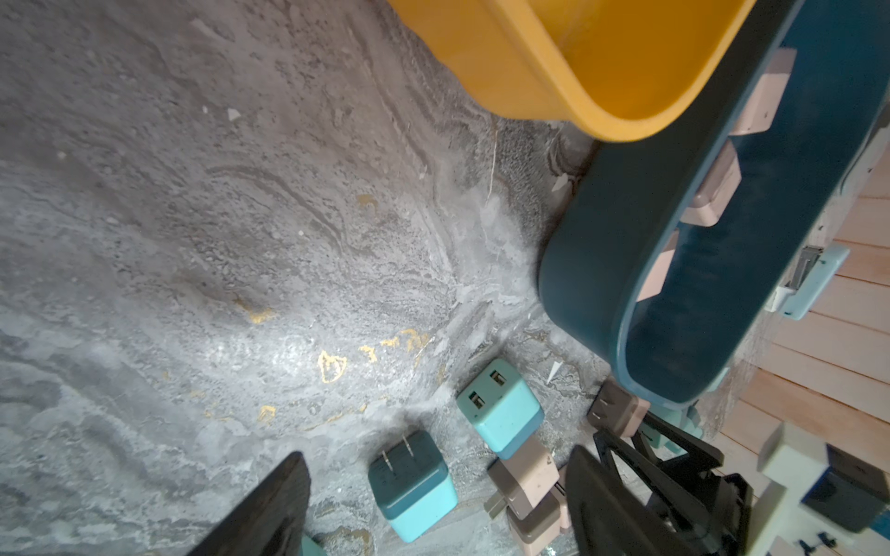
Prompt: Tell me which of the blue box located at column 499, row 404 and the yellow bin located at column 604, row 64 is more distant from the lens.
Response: the blue box

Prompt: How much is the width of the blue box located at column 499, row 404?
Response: 0.038 m

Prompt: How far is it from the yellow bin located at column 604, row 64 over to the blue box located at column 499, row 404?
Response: 0.163 m

